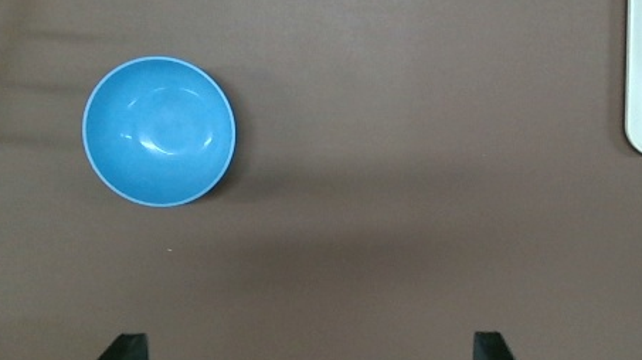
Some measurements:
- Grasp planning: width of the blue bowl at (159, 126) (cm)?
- Looks like 13.3 cm.
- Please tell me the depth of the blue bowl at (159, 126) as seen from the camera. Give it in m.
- Looks like 0.526 m.
